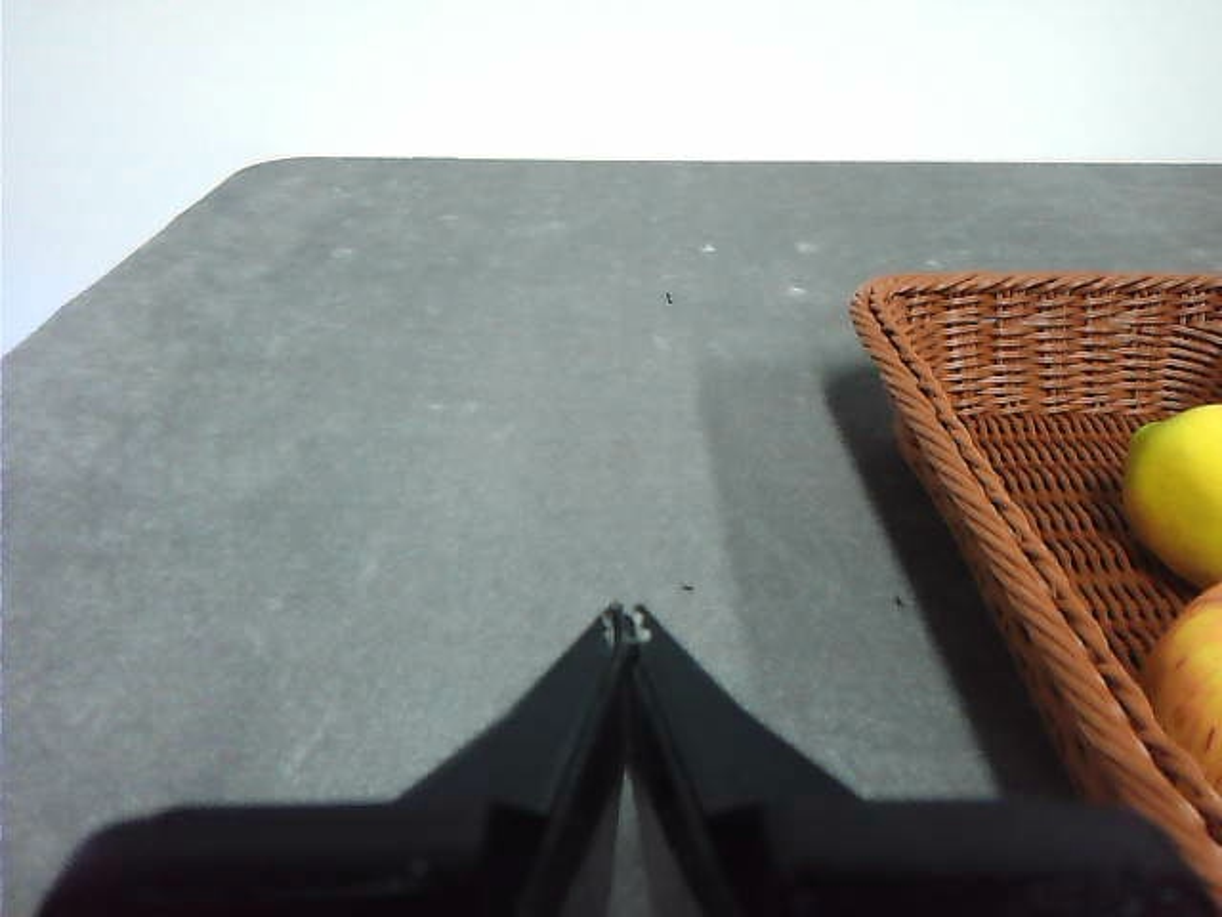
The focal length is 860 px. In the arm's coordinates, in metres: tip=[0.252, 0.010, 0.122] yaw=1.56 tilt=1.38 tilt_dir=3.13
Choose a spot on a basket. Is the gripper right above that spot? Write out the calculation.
Basket: at (955, 478)
Where the gripper would land: below the picture
Offset right in the picture ≈ 0.097 m
Offset up in the picture ≈ 0.114 m
Picture right, in the arm's axes = (cos(yaw), sin(yaw)) = (cos(1.56), sin(1.56)) = (0.011, 1.000)
Picture up, in the arm's axes = (-sin(yaw), cos(yaw)) = (-1.000, 0.011)
Move = offset right × picture right + offset up × picture up = 0.097 × (0.011, 1.000) + 0.114 × (-1.000, 0.011) = (-0.113, 0.098) m
Target = tip + move = (0.252, 0.010) + (-0.113, 0.098) = (0.139, 0.108) m
Distance to move = √((-0.113)² + 0.098²) = 0.150 m
Lined up (within 0.02 m)? 0.150 ≥ 0.02, so no
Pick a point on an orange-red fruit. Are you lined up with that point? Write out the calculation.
Orange-red fruit: at (1188, 679)
Where the gripper would land: below the picture
Offset right in the picture ≈ 0.135 m
Offset up in the picture ≈ 0.051 m
Picture right, in the arm's axes = (cos(yaw), sin(yaw)) = (cos(1.56), sin(1.56)) = (0.011, 1.000)
Picture up, in the arm's axes = (-sin(yaw), cos(yaw)) = (-1.000, 0.011)
Move = offset right × picture right + offset up × picture up = 0.135 × (0.011, 1.000) + 0.051 × (-1.000, 0.011) = (-0.050, 0.136) m
Target = tip + move = (0.252, 0.010) + (-0.050, 0.136) = (0.202, 0.146) m
Distance to move = √((-0.050)² + 0.136²) = 0.145 m
Lined up (within 0.02 m)? 0.145 ≥ 0.02, so no
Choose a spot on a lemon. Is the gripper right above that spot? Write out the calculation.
Lemon: at (1180, 491)
Where the gripper would land: below the picture
Offset right in the picture ≈ 0.175 m
Offset up in the picture ≈ 0.128 m
Picture right, in the arm's axes = (cos(yaw), sin(yaw)) = (cos(1.56), sin(1.56)) = (0.011, 1.000)
Picture up, in the arm's axes = (-sin(yaw), cos(yaw)) = (-1.000, 0.011)
Move = offset right × picture right + offset up × picture up = 0.175 × (0.011, 1.000) + 0.128 × (-1.000, 0.011) = (-0.126, 0.176) m
Target = tip + move = (0.252, 0.010) + (-0.126, 0.176) = (0.126, 0.186) m
Distance to move = √((-0.126)² + 0.176²) = 0.216 m
Lined up (within 0.02 m)? 0.216 ≥ 0.02, so no
